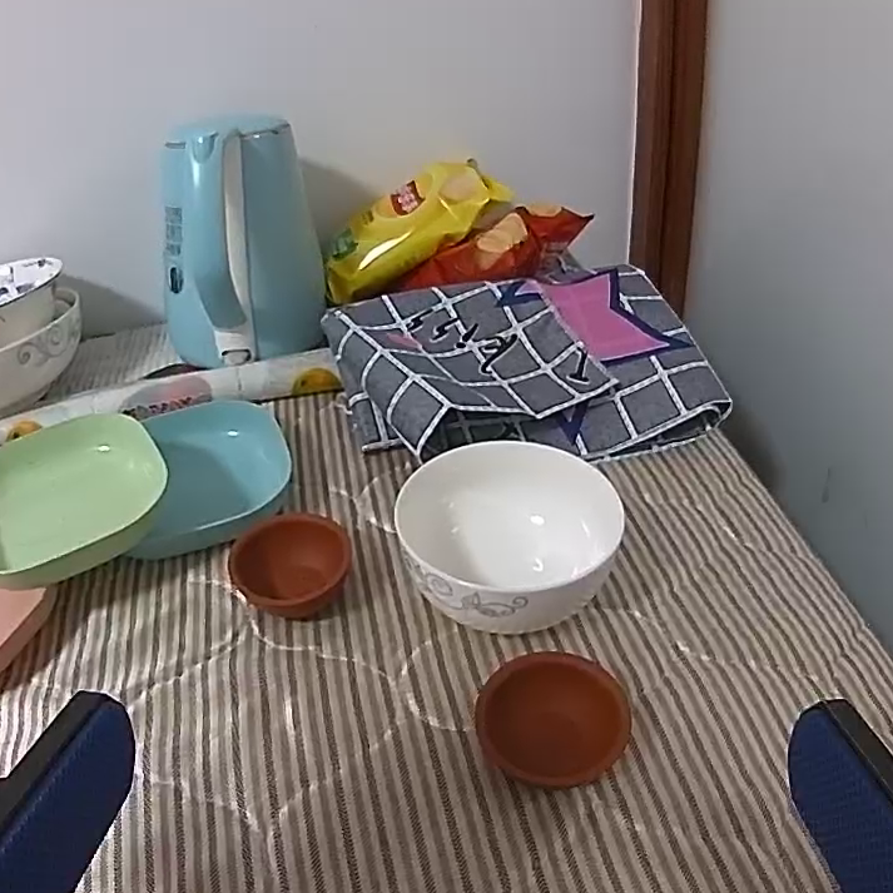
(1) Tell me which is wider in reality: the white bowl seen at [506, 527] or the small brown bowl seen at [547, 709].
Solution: The white bowl
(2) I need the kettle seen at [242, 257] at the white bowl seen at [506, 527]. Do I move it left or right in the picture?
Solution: Right
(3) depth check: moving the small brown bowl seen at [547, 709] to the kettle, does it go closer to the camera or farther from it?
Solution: Farther
